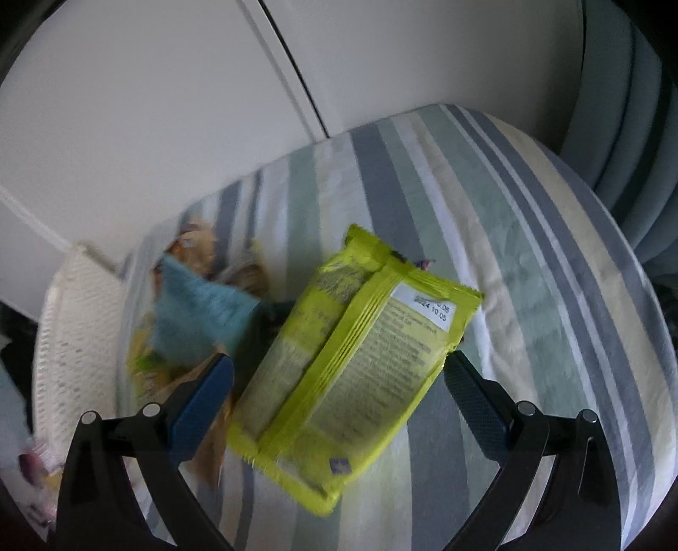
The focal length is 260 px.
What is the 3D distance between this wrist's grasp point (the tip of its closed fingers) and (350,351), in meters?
0.028

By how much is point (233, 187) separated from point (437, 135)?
0.644 feet

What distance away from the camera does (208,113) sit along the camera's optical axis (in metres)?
0.149

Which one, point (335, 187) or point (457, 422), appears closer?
point (457, 422)

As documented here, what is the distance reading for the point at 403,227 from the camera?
0.162 meters

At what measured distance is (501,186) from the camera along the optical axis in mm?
149

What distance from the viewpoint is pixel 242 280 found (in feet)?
0.578

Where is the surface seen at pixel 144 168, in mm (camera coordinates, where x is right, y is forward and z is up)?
(-172, 167, 97)

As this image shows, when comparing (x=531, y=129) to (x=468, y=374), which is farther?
(x=531, y=129)

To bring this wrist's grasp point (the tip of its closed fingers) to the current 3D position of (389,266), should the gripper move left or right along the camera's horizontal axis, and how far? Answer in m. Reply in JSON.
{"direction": "right", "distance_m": 0.020}

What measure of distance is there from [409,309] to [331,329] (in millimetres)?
33

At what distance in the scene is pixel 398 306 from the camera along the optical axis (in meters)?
0.103

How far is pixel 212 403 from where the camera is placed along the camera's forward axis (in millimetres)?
77

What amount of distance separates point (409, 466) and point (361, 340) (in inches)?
2.99

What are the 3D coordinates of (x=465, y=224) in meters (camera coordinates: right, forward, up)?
(0.079, 0.149, 0.034)

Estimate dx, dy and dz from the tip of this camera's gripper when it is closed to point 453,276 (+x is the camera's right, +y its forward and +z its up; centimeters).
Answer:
(6.3, 1.0, 3.7)

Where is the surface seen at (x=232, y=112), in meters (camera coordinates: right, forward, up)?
(-0.081, 0.155, 0.125)

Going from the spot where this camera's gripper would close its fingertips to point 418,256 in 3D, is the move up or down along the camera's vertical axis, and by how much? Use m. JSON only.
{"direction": "up", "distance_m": 0.050}

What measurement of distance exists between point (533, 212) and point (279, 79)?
7.76 inches

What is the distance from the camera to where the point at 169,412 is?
0.061 m

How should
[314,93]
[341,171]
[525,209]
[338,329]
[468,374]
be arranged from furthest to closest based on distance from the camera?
[341,171] → [314,93] → [525,209] → [338,329] → [468,374]

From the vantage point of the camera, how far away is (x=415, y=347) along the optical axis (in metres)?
0.099

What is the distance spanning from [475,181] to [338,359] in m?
0.150

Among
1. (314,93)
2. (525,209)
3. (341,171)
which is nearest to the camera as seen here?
(525,209)

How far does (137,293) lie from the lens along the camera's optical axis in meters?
0.233

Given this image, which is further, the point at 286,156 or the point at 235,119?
the point at 286,156
